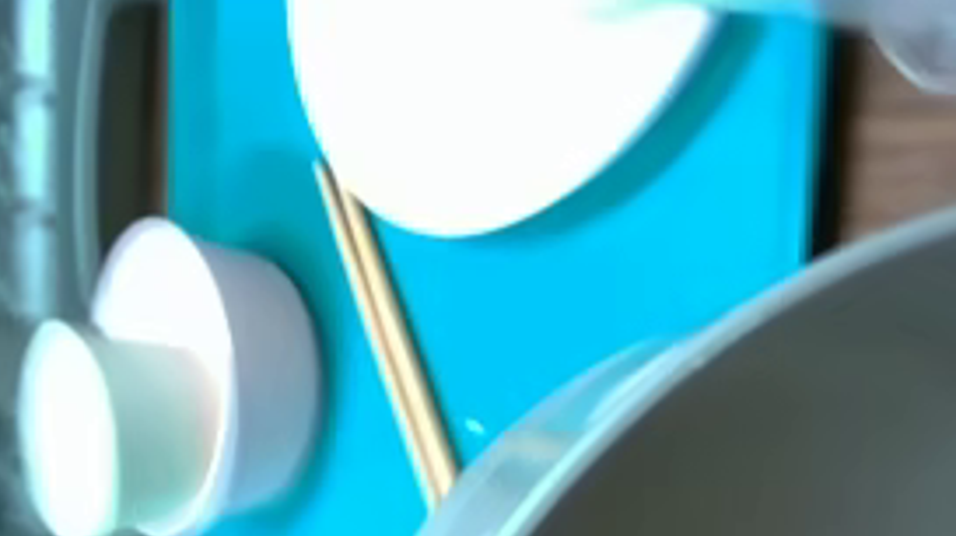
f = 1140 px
Q: With columns numbered from the right edge, is the column shift that would bring the white cup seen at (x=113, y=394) to the centre positive or negative?
A: negative
Q: If someone blew on the white cup from the side facing the middle of the photo, which way would it drift in the image, left or right?
A: left
Q: Which side of the photo is the teal tray seen at (x=681, y=232) on, left or right?
A: right
